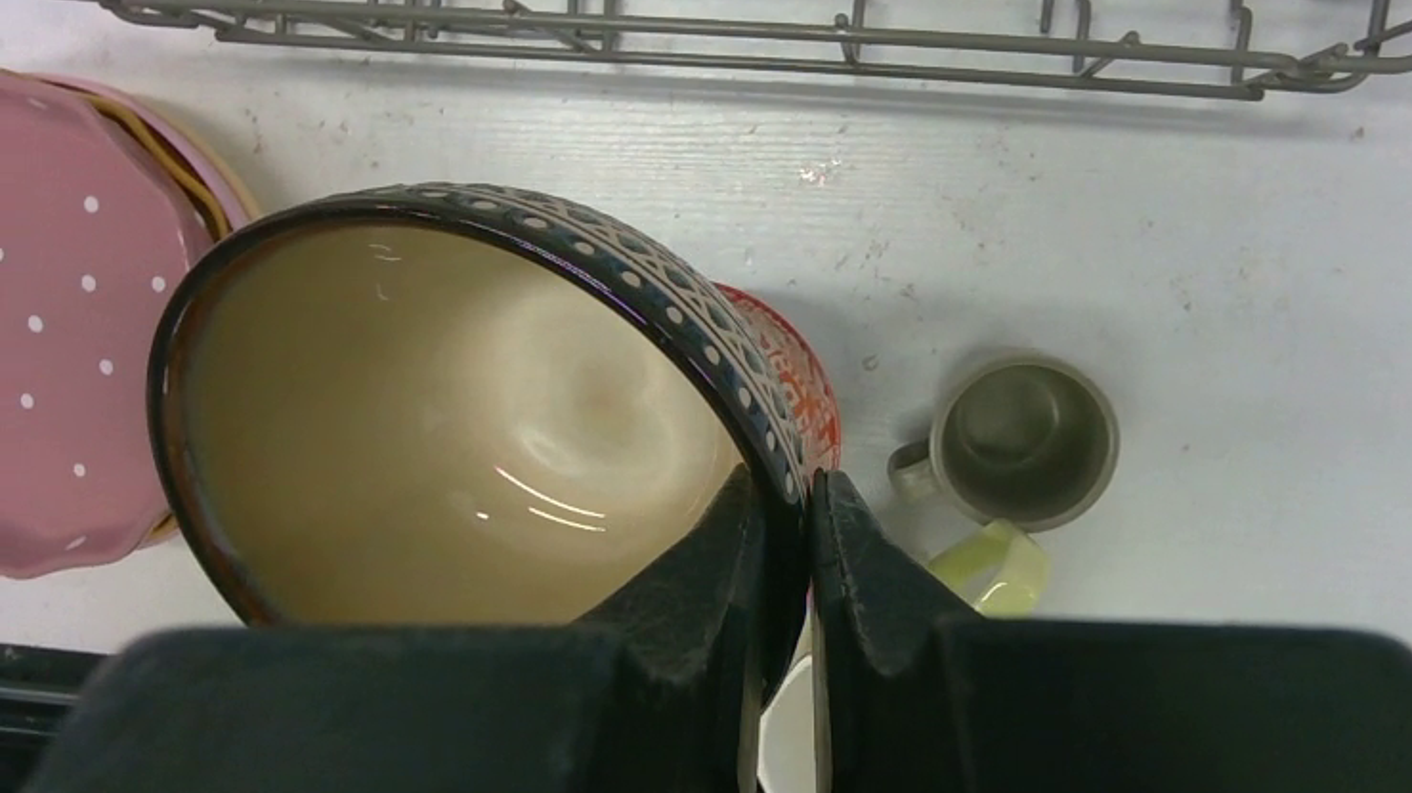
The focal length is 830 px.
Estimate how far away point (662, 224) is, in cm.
34.9
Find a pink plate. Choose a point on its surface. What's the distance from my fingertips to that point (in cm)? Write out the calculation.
Where the fingertips would meet: pixel (787, 478), depth ≈ 14.9 cm
Pink plate: pixel (104, 239), depth ≈ 31.6 cm
Ahead = object depth - fingertip depth = 31.6 - 14.9 = 16.7 cm
Right of the fingertips ≈ -26.7 cm
Down from the fingertips ≈ -7.1 cm
Distance = √(ahead² + right² + down²) = √(16.7² + (-26.7)² + (-7.1)²) = 32.3 cm
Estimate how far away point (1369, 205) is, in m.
0.323
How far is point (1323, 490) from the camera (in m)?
0.343
